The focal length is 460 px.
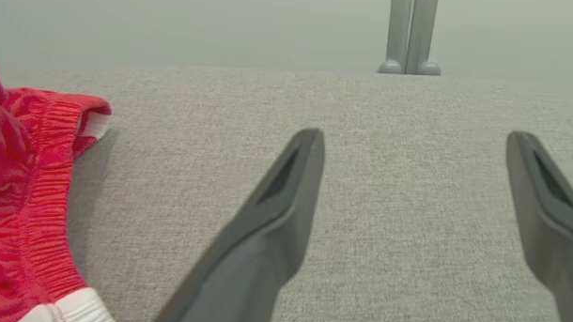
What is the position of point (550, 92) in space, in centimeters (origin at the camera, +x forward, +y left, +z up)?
(37.8, -24.0, 6.2)

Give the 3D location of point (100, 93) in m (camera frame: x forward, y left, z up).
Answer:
(0.390, 0.139, 0.053)

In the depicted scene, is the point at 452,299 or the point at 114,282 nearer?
the point at 452,299

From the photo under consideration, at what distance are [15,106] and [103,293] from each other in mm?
106

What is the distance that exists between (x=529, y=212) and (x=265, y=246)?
0.158 feet

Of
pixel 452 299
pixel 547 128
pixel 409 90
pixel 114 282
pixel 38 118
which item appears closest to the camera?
pixel 452 299

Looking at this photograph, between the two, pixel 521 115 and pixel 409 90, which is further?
pixel 409 90

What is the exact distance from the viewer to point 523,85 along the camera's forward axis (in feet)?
1.279

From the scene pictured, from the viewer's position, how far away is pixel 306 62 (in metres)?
0.743

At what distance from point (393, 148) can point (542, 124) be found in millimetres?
130

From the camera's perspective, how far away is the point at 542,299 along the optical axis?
8.02 inches

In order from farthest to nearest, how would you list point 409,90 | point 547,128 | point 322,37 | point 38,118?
point 322,37, point 409,90, point 547,128, point 38,118

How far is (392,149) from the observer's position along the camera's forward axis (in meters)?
0.303

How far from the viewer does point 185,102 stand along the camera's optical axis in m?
0.368

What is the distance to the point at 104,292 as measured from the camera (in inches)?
9.12

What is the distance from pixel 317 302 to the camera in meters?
0.216

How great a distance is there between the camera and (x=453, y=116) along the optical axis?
33.9cm

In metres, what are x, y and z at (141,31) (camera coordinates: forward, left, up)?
(0.731, 0.209, 0.193)

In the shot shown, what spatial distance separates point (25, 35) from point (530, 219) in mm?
807

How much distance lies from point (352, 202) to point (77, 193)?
0.151 metres

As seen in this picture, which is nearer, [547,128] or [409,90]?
[547,128]

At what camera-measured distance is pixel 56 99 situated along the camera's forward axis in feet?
0.889
